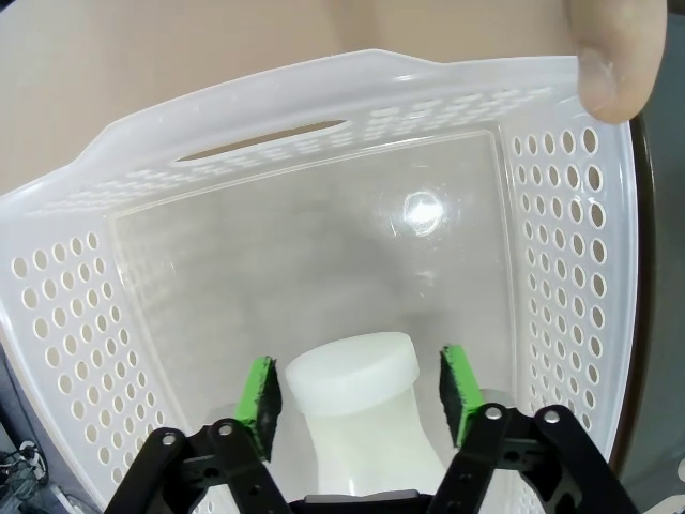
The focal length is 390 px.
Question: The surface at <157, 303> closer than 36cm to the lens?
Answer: Yep.

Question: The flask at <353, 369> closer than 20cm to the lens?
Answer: Yep.

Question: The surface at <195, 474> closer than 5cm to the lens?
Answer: Nope.

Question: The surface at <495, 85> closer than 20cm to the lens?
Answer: Yep.

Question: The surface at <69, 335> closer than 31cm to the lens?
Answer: Yep.

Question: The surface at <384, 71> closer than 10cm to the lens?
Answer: Yep.

